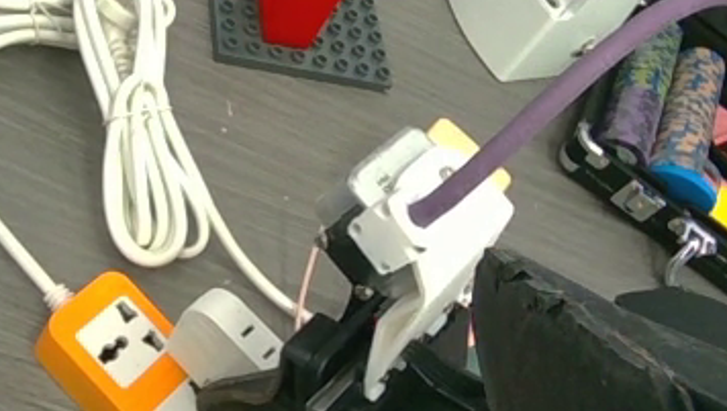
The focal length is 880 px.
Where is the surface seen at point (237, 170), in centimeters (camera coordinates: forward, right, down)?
(52.1, -7.6, -2.1)

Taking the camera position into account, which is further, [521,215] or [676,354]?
[521,215]

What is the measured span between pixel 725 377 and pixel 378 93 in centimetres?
52.8

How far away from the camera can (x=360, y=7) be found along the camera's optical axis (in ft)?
2.09

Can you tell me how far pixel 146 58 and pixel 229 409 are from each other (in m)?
0.20

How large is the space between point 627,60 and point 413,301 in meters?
0.50

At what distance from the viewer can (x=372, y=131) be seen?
0.59 m

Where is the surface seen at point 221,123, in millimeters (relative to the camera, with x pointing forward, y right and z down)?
(533, -88, -50)

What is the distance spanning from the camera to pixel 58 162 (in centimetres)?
46.4

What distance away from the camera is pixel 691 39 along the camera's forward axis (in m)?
0.78

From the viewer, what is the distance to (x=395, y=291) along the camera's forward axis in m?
0.28

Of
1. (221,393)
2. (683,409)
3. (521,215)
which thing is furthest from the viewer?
(521,215)

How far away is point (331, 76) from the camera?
591 mm

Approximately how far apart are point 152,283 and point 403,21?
31.0 centimetres

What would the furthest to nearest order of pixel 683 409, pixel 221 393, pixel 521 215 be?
pixel 521 215, pixel 221 393, pixel 683 409

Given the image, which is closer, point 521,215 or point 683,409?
point 683,409

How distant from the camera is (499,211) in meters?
0.29

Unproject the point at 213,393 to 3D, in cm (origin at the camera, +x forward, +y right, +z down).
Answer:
(37.8, -6.5, 8.0)

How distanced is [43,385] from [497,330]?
320 mm

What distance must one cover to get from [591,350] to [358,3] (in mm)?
557

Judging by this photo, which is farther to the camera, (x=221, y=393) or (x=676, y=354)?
(x=221, y=393)

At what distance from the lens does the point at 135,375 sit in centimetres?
39.6

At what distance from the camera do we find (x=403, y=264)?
26.6 cm
